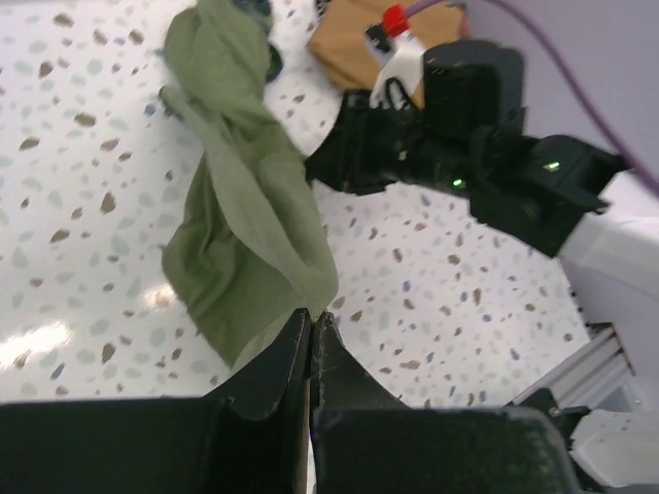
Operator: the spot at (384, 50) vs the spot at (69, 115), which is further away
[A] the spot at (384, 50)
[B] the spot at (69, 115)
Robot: B
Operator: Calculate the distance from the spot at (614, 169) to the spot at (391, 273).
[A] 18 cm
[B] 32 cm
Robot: B
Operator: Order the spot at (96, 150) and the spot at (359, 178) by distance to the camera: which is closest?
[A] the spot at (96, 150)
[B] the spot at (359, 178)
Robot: B
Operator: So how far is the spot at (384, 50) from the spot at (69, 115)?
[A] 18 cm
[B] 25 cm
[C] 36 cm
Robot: C
